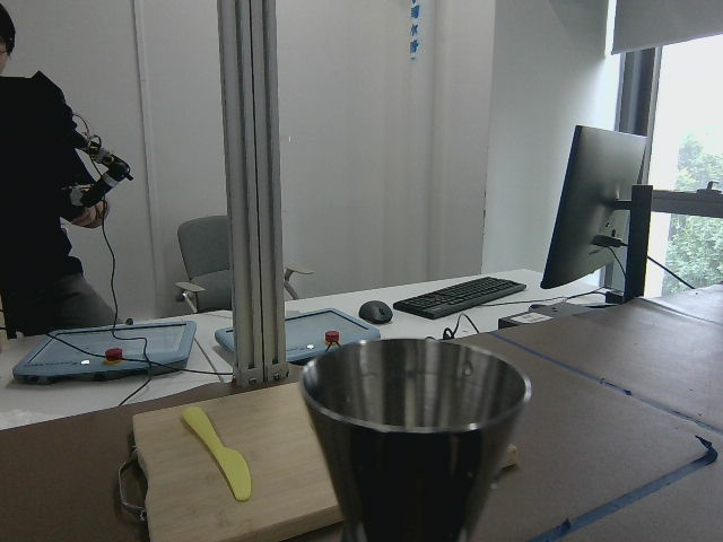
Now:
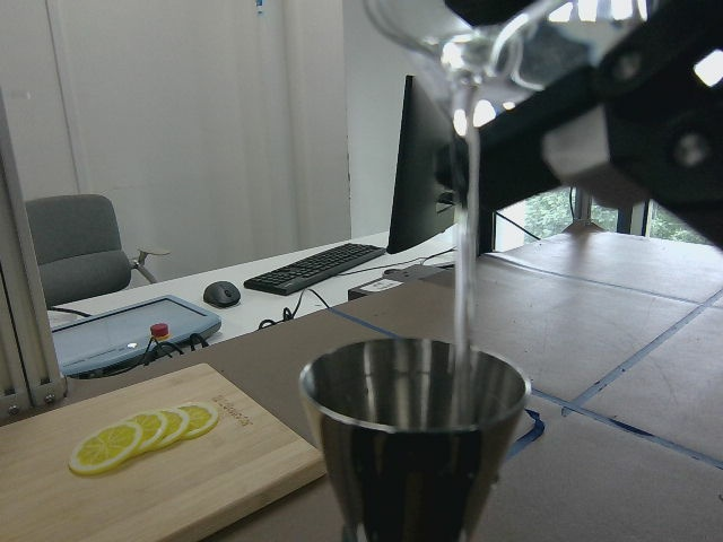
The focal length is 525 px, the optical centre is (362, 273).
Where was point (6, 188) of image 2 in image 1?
[271, 208]
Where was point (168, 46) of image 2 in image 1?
[328, 88]
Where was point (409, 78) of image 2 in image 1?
[579, 127]
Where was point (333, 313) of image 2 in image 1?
[496, 337]
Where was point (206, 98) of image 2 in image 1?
[355, 135]
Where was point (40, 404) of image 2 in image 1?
[270, 380]
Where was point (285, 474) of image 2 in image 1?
hidden
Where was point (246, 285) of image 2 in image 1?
[395, 306]
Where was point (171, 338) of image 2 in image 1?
[342, 344]
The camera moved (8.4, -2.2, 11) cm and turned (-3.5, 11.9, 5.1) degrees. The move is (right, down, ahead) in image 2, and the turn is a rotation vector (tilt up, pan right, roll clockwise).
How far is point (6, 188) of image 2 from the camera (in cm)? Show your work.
Same point in image 1: (271, 208)
Lens distortion: small
Corrected for the turn = (271, 208) rotated by (3.5, -11.9, -5.1) degrees = (144, 184)
Disparity in x = 144 - 6 = 138 px
Pixels from centre = 144 - 362 = -218 px
Depth = (focal length × move right - pixels from centre × move ahead) / disparity = (525 × 8.4 - (-218) × 11) / 138 = (4410 - (-2398)) / 138 = 6808 / 138 = 49.3 cm
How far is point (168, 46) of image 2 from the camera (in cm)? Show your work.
Same point in image 1: (328, 88)
Lens distortion: small
Corrected for the turn = (328, 88) rotated by (3.5, -11.9, -5.1) degrees = (194, 52)
Disparity in x = 194 - 168 = 26 px
Pixels from centre = 194 - 362 = -168 px
Depth = (focal length × move right - pixels from centre × move ahead) / disparity = (525 × 8.4 - (-168) × 11) / 26 = (4410 - (-1848)) / 26 = 6258 / 26 = 240.7 cm
